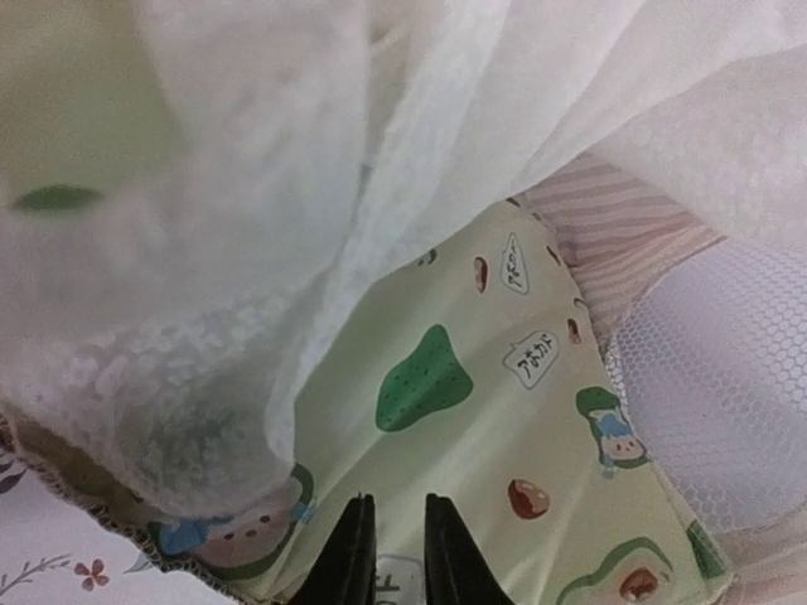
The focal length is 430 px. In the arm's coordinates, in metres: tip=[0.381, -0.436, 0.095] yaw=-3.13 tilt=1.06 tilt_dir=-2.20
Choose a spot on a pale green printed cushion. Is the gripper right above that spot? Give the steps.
Pale green printed cushion: at (503, 416)
Going straight down, the gripper lands at: (338, 502)
Error right in the image ≈ 0.069 m
Error up in the image ≈ 0.026 m
Image right, in the arm's axes = (cos(yaw), sin(yaw)) = (cos(-3.13), sin(-3.13)) = (-1.000, -0.012)
Image up, in the arm's axes = (-sin(yaw), cos(yaw)) = (0.012, -1.000)
Move = error right × image right + error up × image up = 0.069 × (-1.000, -0.012) + 0.026 × (0.012, -1.000) = (-0.069, -0.027) m
Goal = tip + move = (0.381, -0.436) + (-0.069, -0.027) = (0.312, -0.463) m
Distance to move = √((-0.069)² + (-0.027)²) = 0.074 m
Lined up (within 0.02 m)? 0.074 ≥ 0.02, so no
